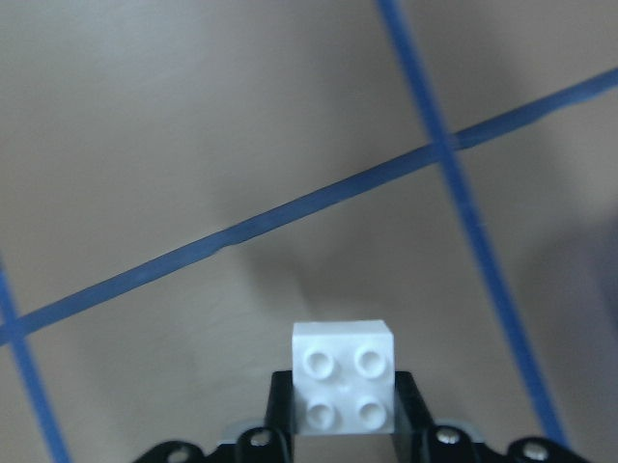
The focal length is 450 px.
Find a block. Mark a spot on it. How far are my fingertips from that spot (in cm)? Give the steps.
Where the fingertips would meet: pixel (346, 393), depth ≈ 16.0 cm
Block: pixel (342, 359), depth ≈ 14.6 cm
Forward = object depth − fingertip depth = 14.6 − 16.0 = -1.4 cm
Right of the fingertips ≈ -0.2 cm
Down from the fingertips ≈ -1.6 cm
Distance = √(forward² + right² + down²) = √((-1.4)² + (-0.2)² + (-1.6)²) = 2.1 cm
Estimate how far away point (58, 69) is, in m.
0.228
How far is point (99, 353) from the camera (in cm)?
22.8
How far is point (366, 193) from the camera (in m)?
0.224
